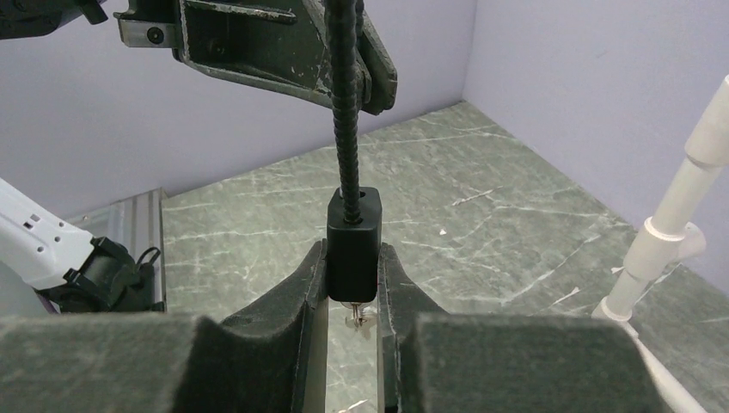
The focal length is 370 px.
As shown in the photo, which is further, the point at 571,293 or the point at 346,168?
the point at 571,293

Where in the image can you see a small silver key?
[359,317]

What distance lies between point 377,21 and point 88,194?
634mm

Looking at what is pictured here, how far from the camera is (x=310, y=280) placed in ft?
0.333

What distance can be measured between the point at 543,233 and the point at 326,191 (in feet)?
1.256

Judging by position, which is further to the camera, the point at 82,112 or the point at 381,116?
the point at 381,116

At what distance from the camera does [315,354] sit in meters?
0.082

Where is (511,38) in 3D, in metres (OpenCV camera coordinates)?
(0.271, -0.321, 0.715)

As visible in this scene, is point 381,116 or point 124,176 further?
point 381,116

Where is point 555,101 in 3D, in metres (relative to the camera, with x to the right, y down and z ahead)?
(0.331, -0.184, 0.665)

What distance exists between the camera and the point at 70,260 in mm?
412

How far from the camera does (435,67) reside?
83.1 centimetres

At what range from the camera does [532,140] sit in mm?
745

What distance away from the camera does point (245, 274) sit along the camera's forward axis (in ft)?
1.908

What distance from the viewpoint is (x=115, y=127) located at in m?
0.640

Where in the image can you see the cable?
(346, 113)

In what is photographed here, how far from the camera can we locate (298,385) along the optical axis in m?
0.067

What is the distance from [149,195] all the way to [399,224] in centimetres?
49.8

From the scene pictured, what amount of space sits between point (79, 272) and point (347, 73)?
477 mm
